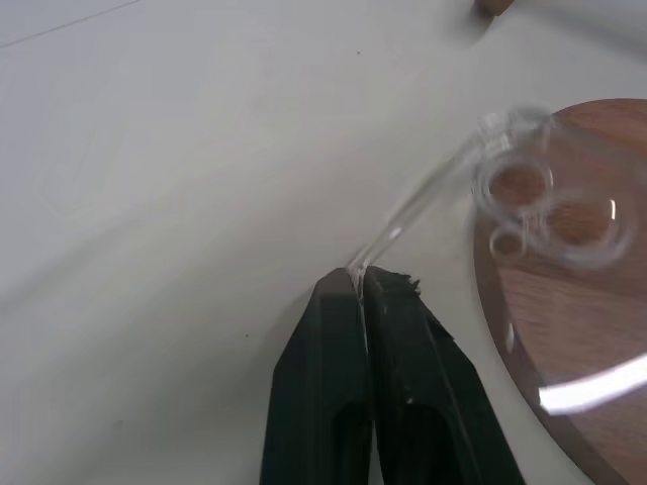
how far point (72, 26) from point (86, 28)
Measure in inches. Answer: 0.2
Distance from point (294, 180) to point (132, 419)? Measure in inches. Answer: 3.1
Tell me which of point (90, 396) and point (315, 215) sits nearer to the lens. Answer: point (90, 396)
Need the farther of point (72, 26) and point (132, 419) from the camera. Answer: point (72, 26)
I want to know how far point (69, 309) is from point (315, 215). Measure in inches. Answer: 2.8
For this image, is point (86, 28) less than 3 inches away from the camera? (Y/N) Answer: N
